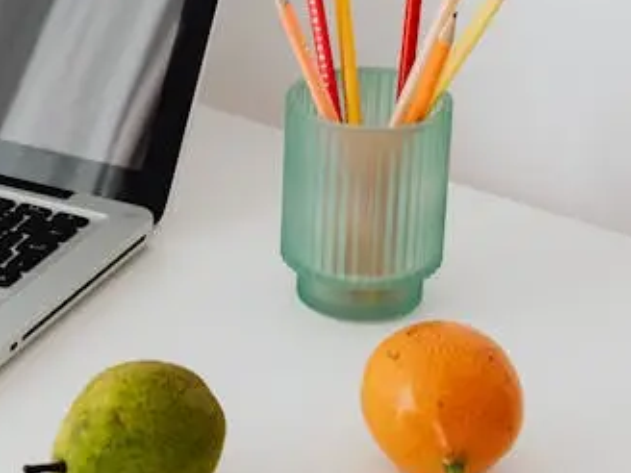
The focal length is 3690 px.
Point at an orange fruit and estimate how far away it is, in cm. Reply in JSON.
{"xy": [443, 404], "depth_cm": 151.5}
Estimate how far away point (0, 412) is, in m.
1.612
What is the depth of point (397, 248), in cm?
167.1
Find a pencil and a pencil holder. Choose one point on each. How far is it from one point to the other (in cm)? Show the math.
Pencil: pixel (318, 16), depth ≈ 169.7 cm
Pencil holder: pixel (364, 202), depth ≈ 166.5 cm
Difference in the image plane ≈ 8.7 cm
Depth difference = 169.7 - 166.5 = 3.2 cm
Distance = sqrt(difference in the image plane^2 + depth difference^2) = sqrt(8.7^2 + 3.2^2) = 9.3 cm
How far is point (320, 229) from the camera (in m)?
1.674
